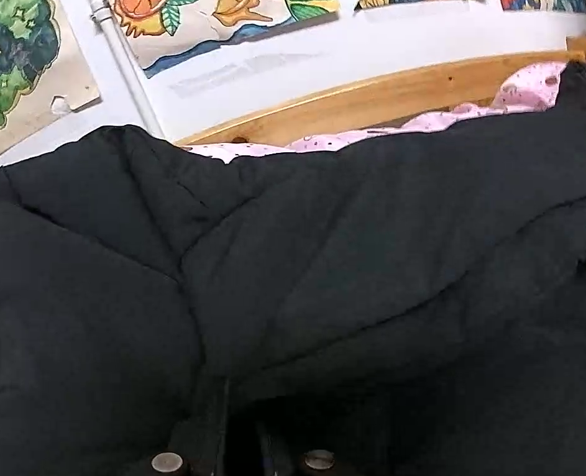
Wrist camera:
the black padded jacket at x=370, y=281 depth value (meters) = 0.121
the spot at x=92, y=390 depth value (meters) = 0.096
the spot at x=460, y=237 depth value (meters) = 0.123
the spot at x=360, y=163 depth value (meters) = 0.149
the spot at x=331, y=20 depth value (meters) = 0.431
